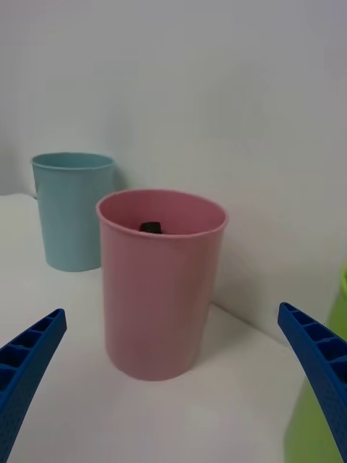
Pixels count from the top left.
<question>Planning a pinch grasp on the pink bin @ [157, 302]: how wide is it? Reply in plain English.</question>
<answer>The true width of the pink bin @ [157, 302] is 14.2 cm.</answer>
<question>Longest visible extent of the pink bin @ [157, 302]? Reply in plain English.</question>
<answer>In real life, the pink bin @ [157, 302] is about 26.6 cm long.</answer>
